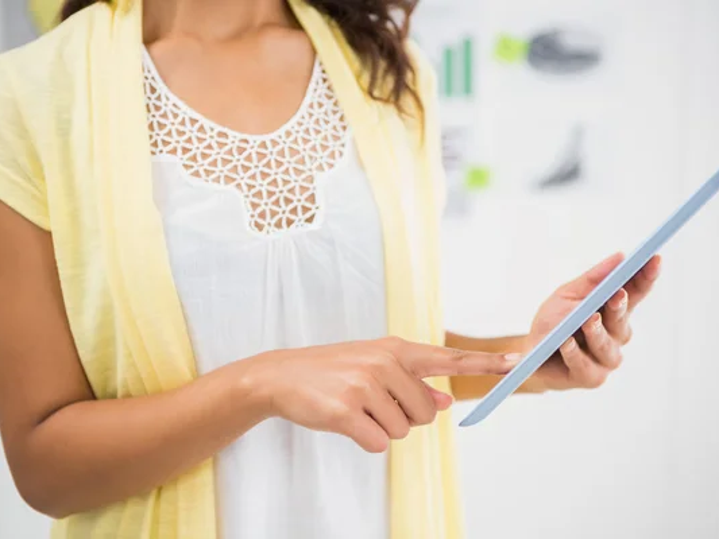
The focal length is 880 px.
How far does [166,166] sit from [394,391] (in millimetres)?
269

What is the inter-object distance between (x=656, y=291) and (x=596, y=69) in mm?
424

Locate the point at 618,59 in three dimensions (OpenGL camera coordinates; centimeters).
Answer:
(47, 38, -159)

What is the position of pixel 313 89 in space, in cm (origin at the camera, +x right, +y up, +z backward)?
(-4, 16, -77)

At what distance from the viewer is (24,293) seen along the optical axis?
664mm

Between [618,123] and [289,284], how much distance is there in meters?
1.08

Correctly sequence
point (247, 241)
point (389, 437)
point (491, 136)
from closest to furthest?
point (389, 437) → point (247, 241) → point (491, 136)

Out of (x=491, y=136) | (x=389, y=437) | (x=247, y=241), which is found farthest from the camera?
(x=491, y=136)

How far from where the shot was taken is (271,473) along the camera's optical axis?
28.0 inches

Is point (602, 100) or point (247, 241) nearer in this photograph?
point (247, 241)

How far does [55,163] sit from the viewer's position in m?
0.67

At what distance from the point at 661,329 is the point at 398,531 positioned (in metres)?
1.05

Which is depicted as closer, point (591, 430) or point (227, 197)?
point (227, 197)

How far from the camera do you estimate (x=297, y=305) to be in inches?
27.8

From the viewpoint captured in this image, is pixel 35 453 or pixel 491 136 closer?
pixel 35 453

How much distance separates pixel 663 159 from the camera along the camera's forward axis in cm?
160

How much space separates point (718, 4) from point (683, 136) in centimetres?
23

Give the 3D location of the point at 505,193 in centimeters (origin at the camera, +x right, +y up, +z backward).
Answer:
(27, 14, -161)

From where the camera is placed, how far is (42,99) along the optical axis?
68cm

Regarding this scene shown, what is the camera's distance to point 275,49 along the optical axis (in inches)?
30.8

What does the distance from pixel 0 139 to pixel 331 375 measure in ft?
1.06

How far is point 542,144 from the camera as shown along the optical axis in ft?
5.25

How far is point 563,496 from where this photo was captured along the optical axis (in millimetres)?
1609
